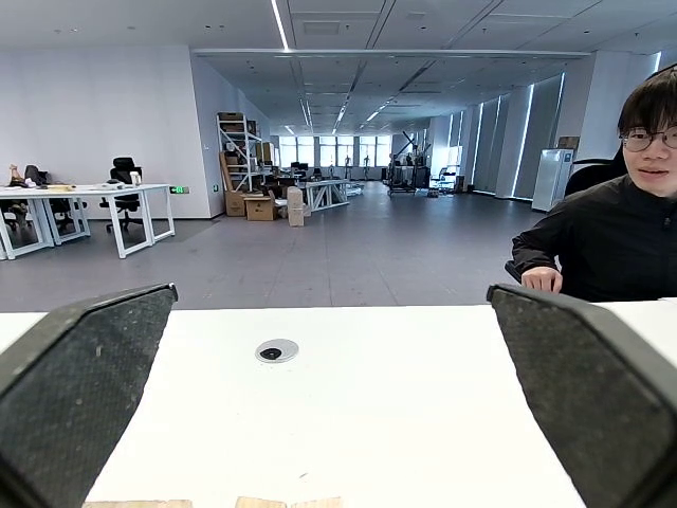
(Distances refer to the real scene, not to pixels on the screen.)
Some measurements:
How far is the spot at [549, 434] away from the spot at [404, 346]? No need to be exact. Tell me briefly. Answer: Roughly 37 cm in a straight line.
Is the spot at [549, 434] or is the spot at [404, 346] the farther one from the camera? Tell me briefly. Answer: The spot at [404, 346], by depth.
With the spot at [135, 305] as zero, what's the depth of the spot at [219, 489]? No need to be exact. Answer in a sentence. Answer: It's 17 cm farther away.
I'm trying to tell which is farther from the camera, the spot at [562, 297] or the spot at [342, 327]. Answer in a sentence. Answer: The more distant is the spot at [342, 327].
Please estimate how far the spot at [489, 344] lies from the spot at [219, 489]. No need to be exact. Tell me briefly. Answer: Looks like 36 cm.
Give me the range from the camera to the spot at [489, 344]. No need to be exact. Tell me briefly. Answer: Estimated at 44 cm.
